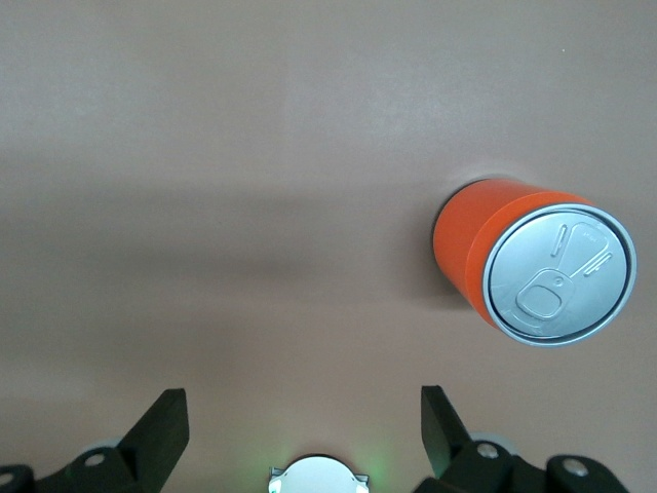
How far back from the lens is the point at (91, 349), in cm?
The point at (91, 349) sits about 69.3 cm away.
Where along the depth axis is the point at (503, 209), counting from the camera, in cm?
It's about 44.4 cm away.
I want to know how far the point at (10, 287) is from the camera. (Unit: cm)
66.6 cm from the camera.
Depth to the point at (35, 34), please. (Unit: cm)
The depth is 56.3 cm.
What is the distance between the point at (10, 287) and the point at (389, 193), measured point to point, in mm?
Close to 652 mm.
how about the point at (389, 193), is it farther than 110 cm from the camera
No
